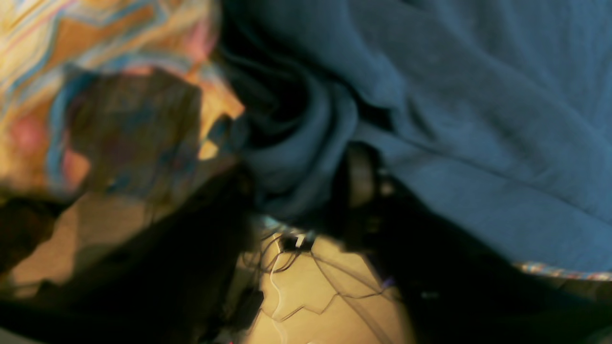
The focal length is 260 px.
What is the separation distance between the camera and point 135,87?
9.4 cm

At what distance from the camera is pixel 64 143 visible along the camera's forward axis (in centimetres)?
9.4

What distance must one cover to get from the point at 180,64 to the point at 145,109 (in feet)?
0.075

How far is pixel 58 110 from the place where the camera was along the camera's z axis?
9.0cm

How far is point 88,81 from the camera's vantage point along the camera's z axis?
3.50 inches

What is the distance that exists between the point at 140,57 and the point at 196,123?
0.029 meters

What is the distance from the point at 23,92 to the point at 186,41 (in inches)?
2.24

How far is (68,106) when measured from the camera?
3.54 inches

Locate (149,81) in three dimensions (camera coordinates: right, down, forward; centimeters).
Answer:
(-6.0, -3.4, 9.5)

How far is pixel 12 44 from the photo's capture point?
3.15 inches

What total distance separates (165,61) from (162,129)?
2.4 cm

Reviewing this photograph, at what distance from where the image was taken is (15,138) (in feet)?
0.292

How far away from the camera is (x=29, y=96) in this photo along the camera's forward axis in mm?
86

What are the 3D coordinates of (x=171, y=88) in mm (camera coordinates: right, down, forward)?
(-50, -31, 94)

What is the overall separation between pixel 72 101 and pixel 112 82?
0.015 meters

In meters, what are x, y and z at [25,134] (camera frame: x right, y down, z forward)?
(-0.100, -0.014, 0.089)

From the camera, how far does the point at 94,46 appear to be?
8.6cm
